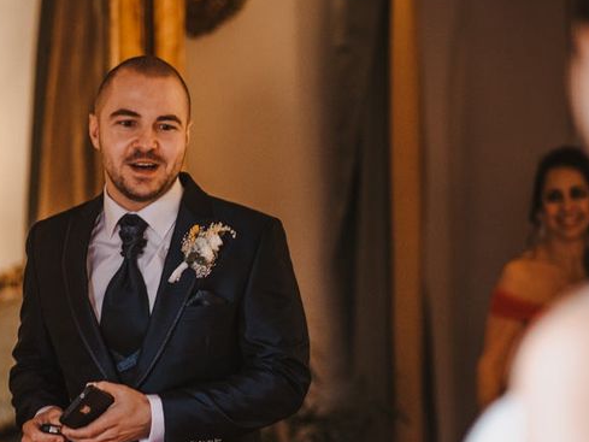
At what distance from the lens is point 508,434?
101 centimetres

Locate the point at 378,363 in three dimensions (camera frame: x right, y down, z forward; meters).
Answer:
(0.30, 0.51, 4.28)

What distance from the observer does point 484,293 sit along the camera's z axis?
4.46m

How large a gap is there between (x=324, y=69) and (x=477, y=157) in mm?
668

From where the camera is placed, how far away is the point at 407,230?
4.19 m

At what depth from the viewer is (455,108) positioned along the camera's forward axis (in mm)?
4422

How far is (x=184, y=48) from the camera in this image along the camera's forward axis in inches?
169

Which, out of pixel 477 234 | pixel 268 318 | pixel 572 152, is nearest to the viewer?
pixel 268 318

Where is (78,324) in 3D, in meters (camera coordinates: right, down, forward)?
(-0.46, 0.22, 2.51)

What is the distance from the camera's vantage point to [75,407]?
7.79 ft

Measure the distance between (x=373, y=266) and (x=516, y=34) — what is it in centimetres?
102

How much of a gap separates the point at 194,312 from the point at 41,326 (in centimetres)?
39

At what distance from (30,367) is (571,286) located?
1.70 m

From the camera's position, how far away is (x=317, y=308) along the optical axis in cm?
434

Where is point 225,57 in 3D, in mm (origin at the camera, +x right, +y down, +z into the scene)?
(-251, -599, 4332)

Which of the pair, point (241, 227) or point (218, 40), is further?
point (218, 40)

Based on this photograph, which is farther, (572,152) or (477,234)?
(477,234)

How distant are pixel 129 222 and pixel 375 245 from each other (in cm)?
181

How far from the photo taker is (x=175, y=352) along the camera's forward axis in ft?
8.18

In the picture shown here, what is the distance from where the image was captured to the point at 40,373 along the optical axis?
2655 mm

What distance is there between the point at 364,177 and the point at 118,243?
1.78 meters

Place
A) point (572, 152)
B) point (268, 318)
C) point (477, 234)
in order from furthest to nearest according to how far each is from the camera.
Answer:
1. point (477, 234)
2. point (572, 152)
3. point (268, 318)
